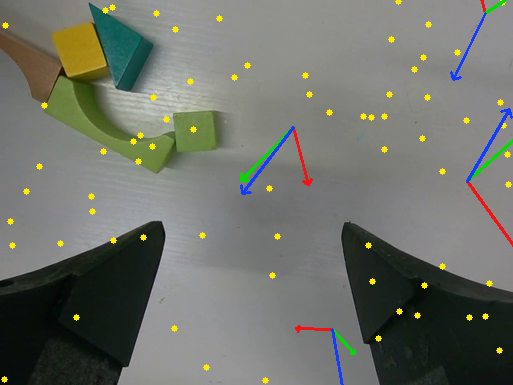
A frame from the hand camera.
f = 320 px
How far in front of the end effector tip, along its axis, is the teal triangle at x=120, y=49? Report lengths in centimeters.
9.5 centimeters
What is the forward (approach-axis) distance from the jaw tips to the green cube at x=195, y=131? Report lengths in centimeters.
7.0 centimeters
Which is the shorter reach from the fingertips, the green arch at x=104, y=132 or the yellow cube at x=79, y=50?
the green arch
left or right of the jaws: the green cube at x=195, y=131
left
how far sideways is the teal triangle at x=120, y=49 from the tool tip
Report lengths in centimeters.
left by 7.7 centimeters
